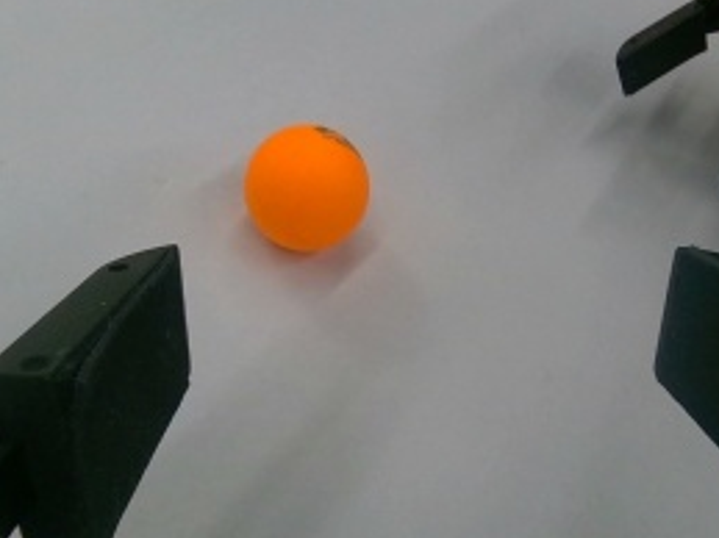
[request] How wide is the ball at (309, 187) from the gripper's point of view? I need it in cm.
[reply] 3.9 centimetres
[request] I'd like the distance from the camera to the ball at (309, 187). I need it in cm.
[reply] 18.0 centimetres
